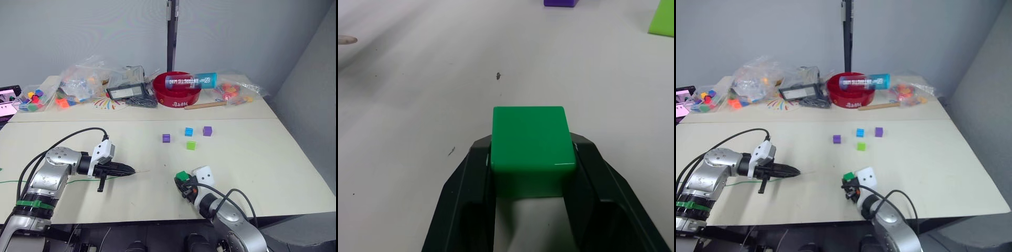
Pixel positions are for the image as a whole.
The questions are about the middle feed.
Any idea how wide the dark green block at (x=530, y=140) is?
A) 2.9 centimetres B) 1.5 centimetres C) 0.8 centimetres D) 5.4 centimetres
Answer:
A
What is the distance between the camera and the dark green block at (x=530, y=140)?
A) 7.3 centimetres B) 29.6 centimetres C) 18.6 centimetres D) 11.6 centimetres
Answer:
A
